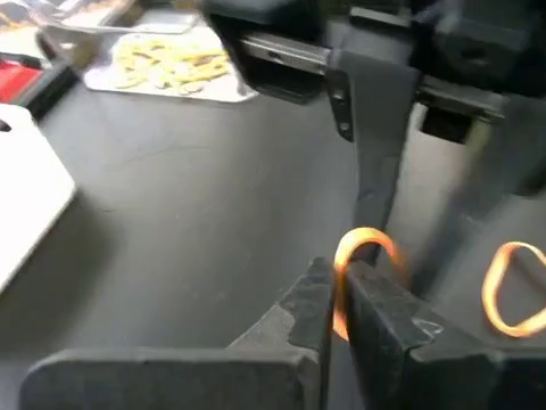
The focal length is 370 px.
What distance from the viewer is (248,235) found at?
30.0 cm

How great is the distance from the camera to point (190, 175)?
35.0cm

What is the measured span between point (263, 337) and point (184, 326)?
0.22 meters

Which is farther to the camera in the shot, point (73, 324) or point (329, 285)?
point (73, 324)

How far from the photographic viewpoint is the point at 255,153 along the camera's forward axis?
0.35 metres

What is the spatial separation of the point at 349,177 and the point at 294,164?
0.174 ft

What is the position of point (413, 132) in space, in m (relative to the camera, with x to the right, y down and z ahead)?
(0.133, -0.069, 0.340)

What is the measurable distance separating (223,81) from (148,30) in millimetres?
177

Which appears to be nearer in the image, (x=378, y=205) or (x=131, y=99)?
(x=378, y=205)

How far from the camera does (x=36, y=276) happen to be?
0.31 metres

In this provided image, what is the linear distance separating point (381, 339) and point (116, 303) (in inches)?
10.25

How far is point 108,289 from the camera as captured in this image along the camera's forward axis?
0.952ft

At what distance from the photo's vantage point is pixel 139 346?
0.850 feet

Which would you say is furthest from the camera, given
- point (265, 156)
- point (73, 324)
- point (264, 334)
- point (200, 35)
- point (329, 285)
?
point (200, 35)

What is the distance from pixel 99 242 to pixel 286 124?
200 mm

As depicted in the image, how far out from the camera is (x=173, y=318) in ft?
0.88

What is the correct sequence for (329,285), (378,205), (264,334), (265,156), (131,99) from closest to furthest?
(264,334) < (329,285) < (378,205) < (265,156) < (131,99)

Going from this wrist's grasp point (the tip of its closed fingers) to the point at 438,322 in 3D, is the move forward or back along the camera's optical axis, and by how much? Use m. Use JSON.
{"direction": "back", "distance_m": 0.044}

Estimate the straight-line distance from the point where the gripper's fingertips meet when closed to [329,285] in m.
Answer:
0.03

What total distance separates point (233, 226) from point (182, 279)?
5.8 cm

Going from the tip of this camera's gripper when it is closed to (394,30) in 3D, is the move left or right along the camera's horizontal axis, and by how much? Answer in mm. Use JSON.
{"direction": "right", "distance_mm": 19}

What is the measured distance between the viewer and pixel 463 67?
11.2cm

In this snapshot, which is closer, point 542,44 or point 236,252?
point 542,44

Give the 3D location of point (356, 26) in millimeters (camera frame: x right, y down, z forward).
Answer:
(27, -58, 118)

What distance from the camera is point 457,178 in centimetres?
30.1

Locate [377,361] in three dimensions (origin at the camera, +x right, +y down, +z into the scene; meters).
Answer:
(0.020, 0.030, 0.069)

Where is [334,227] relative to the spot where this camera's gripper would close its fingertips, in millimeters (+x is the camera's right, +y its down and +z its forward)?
(30, -3, 183)
